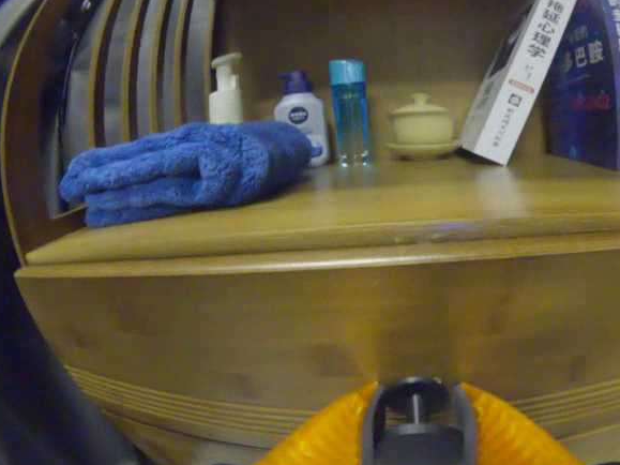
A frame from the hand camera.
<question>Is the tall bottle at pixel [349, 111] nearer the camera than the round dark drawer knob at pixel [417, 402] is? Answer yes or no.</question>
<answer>no</answer>
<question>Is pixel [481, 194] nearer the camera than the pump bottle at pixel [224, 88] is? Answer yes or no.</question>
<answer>yes</answer>
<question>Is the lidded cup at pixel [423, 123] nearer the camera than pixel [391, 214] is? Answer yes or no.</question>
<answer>no</answer>
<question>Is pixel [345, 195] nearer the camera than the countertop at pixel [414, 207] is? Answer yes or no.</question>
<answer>no</answer>
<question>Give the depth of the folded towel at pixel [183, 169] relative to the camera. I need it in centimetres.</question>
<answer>approximately 20.8 centimetres</answer>
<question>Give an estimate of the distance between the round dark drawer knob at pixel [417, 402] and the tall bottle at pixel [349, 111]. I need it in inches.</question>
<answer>approximately 13.7 inches</answer>
